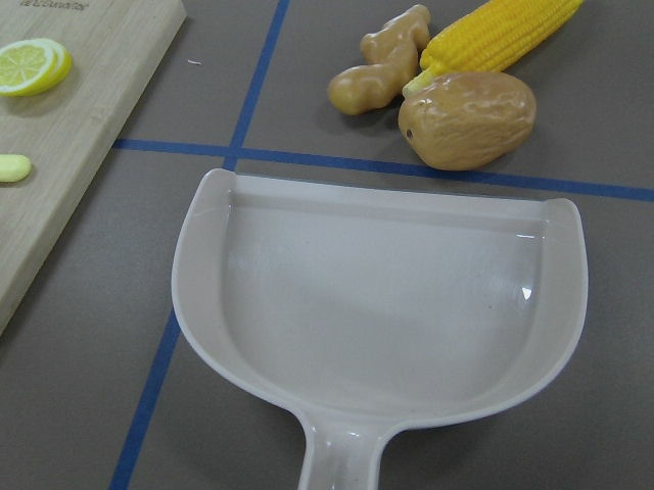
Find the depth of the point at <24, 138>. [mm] The depth is 354 mm.
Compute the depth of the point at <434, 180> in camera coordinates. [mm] Close to 333 mm.
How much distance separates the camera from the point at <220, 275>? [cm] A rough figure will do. Looks like 31 cm.
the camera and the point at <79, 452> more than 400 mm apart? No.
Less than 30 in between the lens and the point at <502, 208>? Yes.
